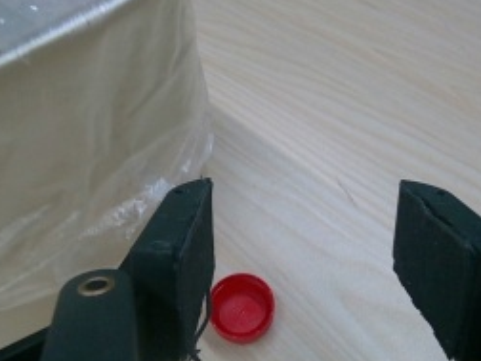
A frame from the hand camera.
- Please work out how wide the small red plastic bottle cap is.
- 3.1 cm
